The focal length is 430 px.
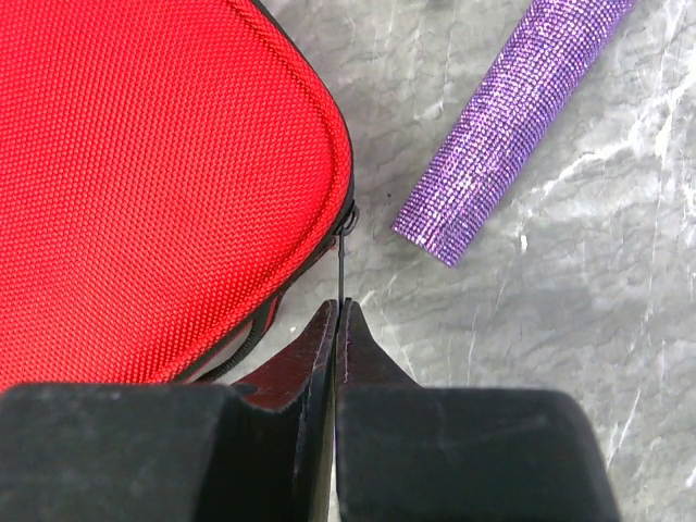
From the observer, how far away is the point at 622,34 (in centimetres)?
22.2

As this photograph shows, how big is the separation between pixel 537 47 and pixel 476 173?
0.204 feet

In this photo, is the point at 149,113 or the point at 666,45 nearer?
the point at 149,113

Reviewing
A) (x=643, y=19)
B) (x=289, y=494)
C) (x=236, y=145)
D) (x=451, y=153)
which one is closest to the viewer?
(x=289, y=494)

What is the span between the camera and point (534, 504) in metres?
0.03

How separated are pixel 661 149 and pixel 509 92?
0.10 metres

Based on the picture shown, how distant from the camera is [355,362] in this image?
0.09m

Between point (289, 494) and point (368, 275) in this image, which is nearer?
point (289, 494)

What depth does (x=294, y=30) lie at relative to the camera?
0.22 metres

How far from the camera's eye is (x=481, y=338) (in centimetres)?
22.5

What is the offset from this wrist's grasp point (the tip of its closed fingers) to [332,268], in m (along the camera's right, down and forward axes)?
(-0.007, -0.014, 0.075)

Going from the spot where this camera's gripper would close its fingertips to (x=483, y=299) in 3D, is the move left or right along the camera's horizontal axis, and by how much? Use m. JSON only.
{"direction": "right", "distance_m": 0.072}

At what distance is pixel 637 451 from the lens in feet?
0.74

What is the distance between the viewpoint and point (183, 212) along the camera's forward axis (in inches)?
5.43

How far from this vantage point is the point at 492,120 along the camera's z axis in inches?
7.43

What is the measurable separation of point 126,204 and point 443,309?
0.506ft

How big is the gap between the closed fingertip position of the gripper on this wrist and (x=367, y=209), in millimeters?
88

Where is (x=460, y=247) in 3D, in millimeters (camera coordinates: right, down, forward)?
(48, -5, 195)

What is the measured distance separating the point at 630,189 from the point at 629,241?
2.8 centimetres

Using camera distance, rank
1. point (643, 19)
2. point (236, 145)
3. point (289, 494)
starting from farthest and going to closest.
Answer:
point (643, 19), point (236, 145), point (289, 494)

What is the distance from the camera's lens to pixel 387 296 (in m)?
0.23

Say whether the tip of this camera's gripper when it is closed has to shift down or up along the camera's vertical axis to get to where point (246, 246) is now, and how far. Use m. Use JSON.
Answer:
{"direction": "up", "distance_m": 0.022}

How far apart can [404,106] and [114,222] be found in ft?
0.49

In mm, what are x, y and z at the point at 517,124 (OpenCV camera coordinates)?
(71, -59, 188)

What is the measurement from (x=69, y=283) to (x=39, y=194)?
1.28 inches

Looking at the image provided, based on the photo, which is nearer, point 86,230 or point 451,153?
point 86,230

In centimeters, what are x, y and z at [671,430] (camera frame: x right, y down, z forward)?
(16.8, 9.1, 22.4)
